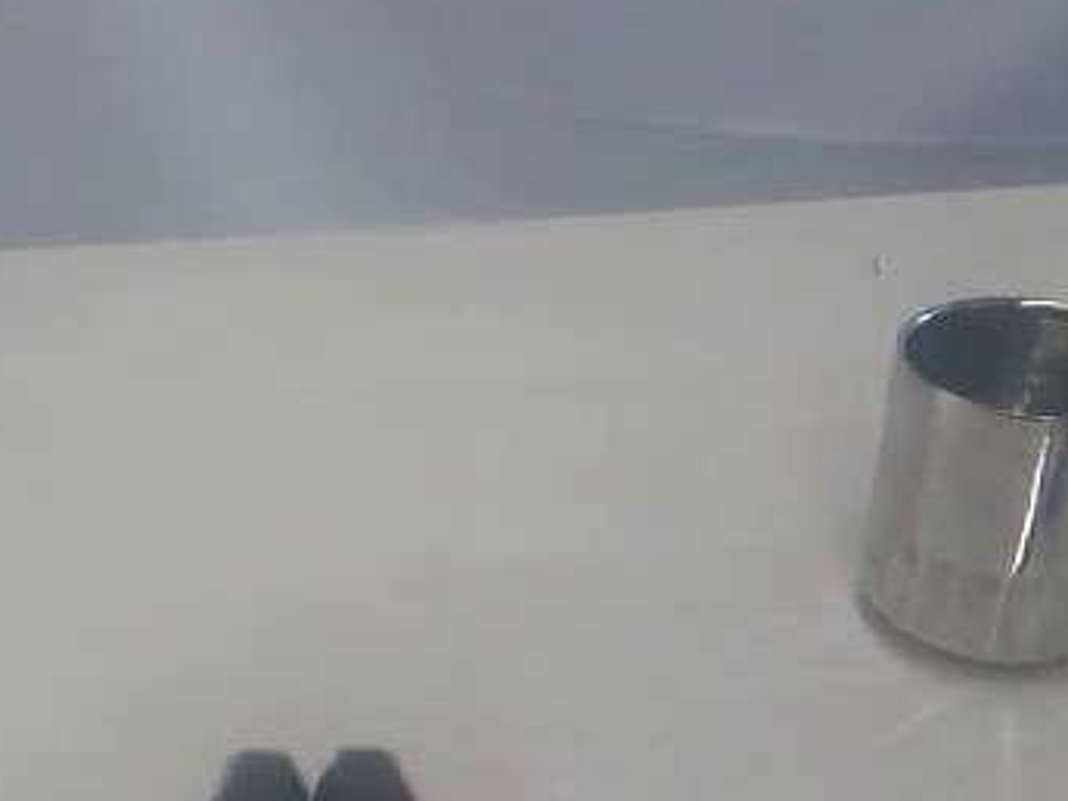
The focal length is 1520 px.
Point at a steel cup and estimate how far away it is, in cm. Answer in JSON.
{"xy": [1019, 476], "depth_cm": 37.6}
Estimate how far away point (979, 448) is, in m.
0.379
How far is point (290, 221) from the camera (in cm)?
87.4
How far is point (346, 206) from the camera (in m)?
0.873
